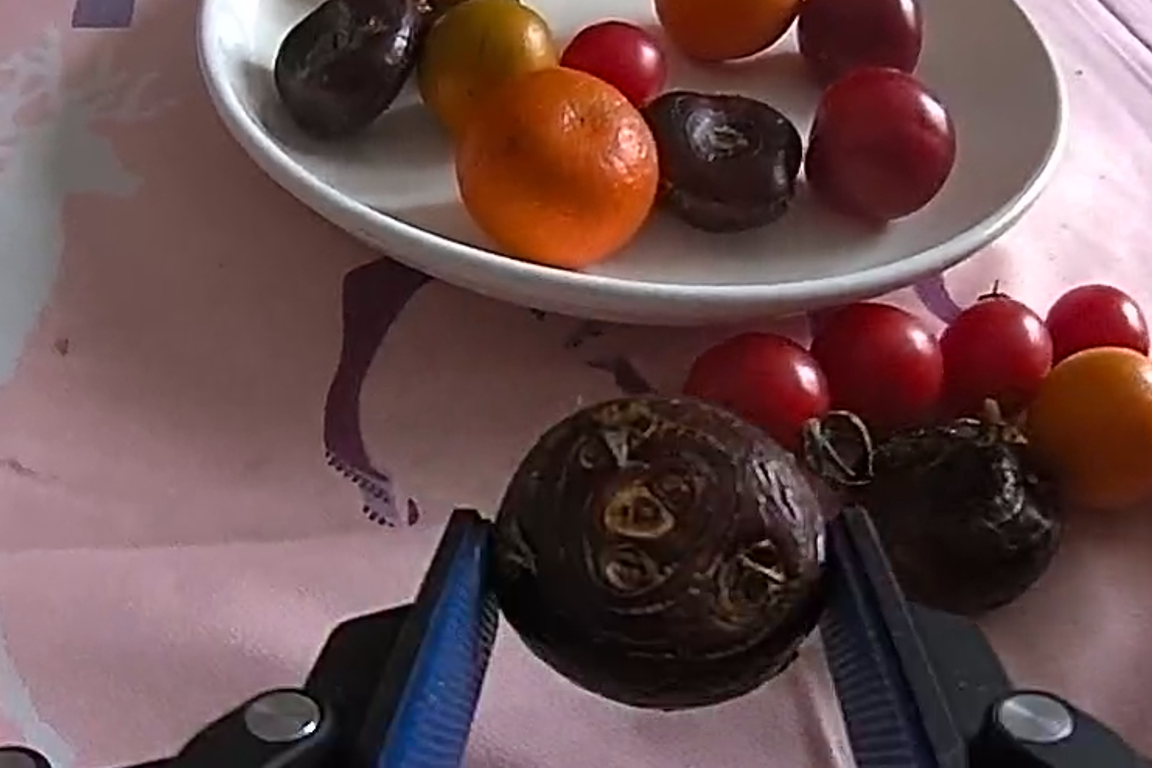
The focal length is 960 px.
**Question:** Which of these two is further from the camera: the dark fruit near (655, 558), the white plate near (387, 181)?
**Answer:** The white plate is the farther one.

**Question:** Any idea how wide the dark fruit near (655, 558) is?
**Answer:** Close to 4 centimeters.

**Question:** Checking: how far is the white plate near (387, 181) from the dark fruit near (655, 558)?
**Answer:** I get 16 centimeters.

